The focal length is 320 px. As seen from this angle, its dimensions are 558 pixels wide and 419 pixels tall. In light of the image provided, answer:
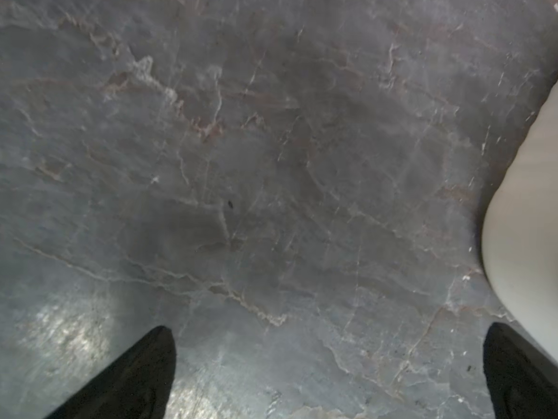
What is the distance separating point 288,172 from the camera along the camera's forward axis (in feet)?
0.467

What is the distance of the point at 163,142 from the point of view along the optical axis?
5.22 inches

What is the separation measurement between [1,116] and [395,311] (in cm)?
17.3

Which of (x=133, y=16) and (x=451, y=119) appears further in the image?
(x=451, y=119)

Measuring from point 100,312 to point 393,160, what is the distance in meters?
0.134

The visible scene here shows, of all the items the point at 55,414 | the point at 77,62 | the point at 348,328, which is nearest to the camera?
the point at 55,414

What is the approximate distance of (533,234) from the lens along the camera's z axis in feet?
0.419

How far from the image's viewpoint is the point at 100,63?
0.127 meters

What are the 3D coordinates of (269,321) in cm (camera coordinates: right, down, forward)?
(-0.2, 4.3, 14.4)

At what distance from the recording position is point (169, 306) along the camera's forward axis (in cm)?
13.6

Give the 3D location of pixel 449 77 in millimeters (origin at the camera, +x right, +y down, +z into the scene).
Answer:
(93, -67, 156)

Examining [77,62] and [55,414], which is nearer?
[55,414]

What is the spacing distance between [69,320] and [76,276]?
0.014 metres

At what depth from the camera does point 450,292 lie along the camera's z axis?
0.161 metres

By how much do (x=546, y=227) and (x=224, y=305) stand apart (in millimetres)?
139

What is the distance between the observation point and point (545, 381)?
0.205ft

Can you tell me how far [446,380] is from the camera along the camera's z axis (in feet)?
0.533

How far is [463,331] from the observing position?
0.164 meters

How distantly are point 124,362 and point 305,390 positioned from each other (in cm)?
8.3

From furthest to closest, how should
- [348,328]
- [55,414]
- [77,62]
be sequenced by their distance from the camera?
[348,328], [77,62], [55,414]

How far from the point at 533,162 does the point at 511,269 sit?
5.4 centimetres

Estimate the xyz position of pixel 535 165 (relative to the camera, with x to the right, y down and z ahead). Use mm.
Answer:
(132, -21, 143)

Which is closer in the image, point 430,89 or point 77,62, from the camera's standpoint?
point 77,62
